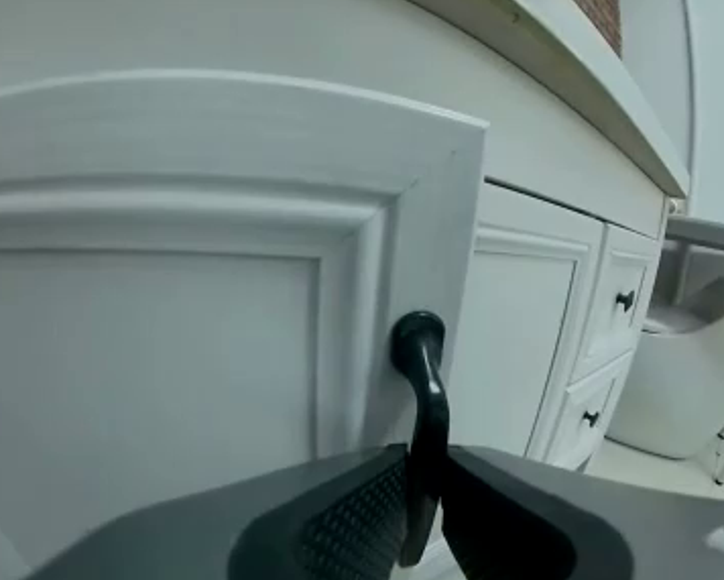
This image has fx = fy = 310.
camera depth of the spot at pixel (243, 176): 0.134 meters
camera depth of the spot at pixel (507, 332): 0.250 meters
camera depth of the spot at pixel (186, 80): 0.108 meters
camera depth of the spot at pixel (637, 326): 0.451 meters
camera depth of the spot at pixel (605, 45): 0.156 meters
